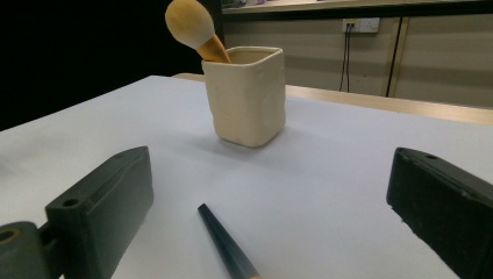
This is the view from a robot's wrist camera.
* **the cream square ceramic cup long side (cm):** 13.4
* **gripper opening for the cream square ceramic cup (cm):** 9.4
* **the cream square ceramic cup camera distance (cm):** 27.1
